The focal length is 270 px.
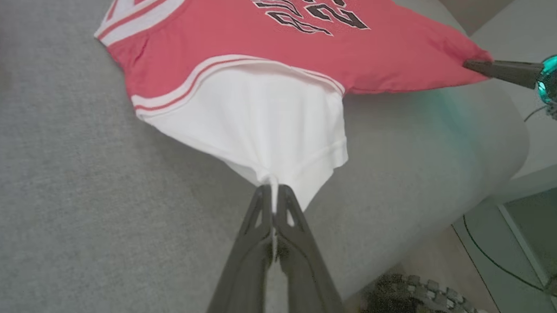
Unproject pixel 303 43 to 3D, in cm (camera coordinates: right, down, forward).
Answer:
(2.3, -10.6, 25.4)

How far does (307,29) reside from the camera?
27.5cm

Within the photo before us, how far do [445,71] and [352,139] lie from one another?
146 millimetres

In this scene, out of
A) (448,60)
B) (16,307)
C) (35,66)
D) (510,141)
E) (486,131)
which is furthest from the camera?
(510,141)

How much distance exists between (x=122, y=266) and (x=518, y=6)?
1.20 m

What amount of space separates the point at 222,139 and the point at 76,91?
0.11 meters

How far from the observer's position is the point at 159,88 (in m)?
0.18

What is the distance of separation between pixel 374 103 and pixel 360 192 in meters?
0.12

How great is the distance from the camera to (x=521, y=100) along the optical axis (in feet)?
2.81

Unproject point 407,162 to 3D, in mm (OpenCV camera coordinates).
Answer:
(148, 7, 305)

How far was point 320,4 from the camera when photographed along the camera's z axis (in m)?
0.32

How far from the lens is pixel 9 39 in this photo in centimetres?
16.2

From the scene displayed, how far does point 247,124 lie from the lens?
0.15 metres

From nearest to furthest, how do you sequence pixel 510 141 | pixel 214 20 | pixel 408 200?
pixel 214 20 → pixel 408 200 → pixel 510 141

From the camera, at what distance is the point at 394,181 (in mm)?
285

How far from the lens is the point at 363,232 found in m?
0.24

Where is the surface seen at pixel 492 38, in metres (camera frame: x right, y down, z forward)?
(0.719, -0.399, 0.889)

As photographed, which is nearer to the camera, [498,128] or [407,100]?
[407,100]

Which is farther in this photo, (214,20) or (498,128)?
(498,128)

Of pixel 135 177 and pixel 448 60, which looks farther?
pixel 448 60

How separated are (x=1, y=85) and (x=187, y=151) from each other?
115 millimetres

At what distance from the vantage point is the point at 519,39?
834 mm

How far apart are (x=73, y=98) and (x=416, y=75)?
0.995ft
